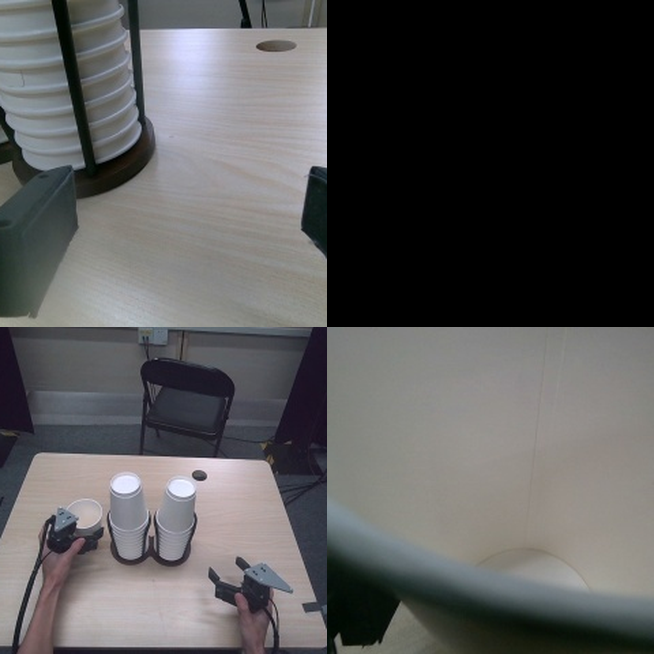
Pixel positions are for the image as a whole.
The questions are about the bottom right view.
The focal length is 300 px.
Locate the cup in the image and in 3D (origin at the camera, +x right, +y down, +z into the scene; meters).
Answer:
[573,463], at (0.034, -0.011, 0.120)

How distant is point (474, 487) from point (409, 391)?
0.04 m

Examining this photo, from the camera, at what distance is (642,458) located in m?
0.10

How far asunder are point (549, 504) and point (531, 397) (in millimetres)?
49

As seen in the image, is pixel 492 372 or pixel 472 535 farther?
pixel 472 535

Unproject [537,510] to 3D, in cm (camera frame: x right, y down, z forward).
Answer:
(2.2, 0.9, 13.5)

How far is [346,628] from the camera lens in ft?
0.22

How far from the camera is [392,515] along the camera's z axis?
9.5 cm

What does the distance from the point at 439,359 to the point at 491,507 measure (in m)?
0.06

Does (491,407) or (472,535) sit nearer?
(491,407)

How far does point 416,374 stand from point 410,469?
3.0 cm

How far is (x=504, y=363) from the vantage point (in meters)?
0.10

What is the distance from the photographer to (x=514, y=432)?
0.11 meters

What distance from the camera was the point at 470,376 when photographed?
3.90 inches

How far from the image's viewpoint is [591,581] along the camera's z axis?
0.13 metres

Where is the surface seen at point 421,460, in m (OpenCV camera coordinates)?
(-0.023, -0.010, 0.101)

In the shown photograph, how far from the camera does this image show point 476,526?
0.423ft
